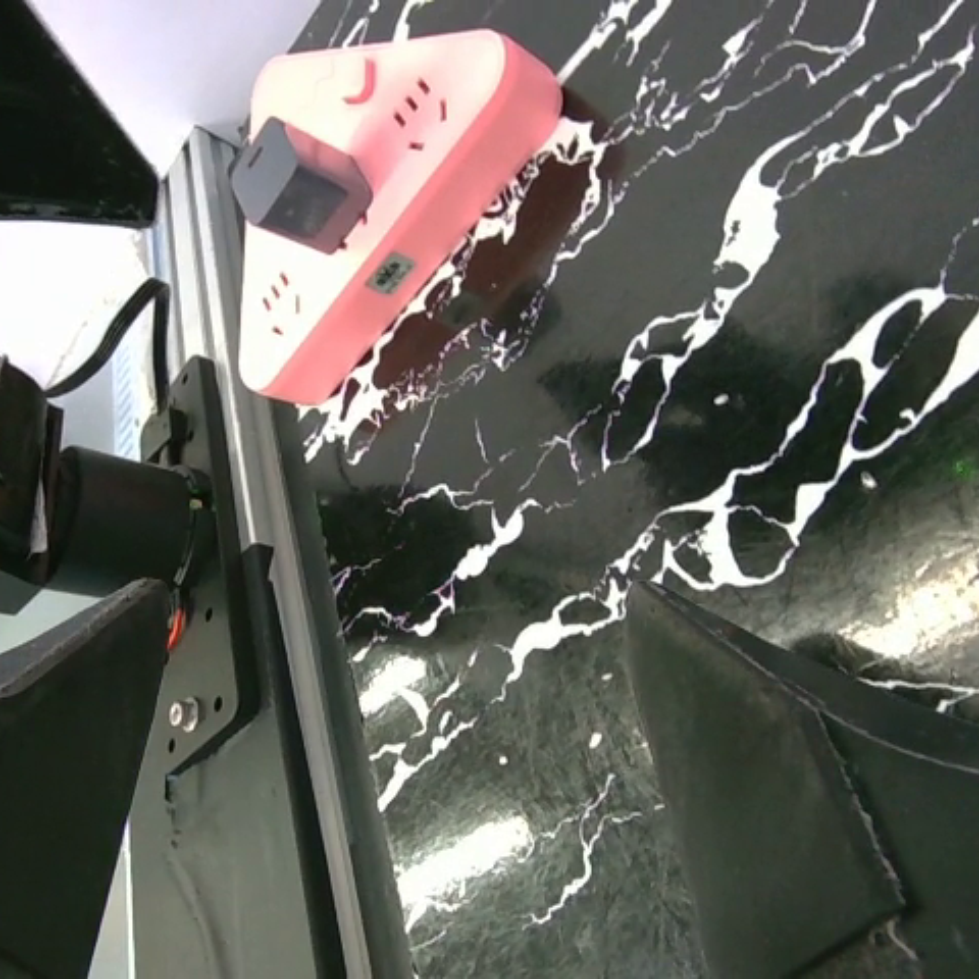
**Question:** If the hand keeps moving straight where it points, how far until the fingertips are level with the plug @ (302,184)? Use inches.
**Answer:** 6.1

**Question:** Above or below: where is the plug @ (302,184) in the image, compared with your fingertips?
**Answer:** above

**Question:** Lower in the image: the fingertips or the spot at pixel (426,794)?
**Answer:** the spot at pixel (426,794)

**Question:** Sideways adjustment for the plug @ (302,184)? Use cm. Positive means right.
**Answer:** -2.9

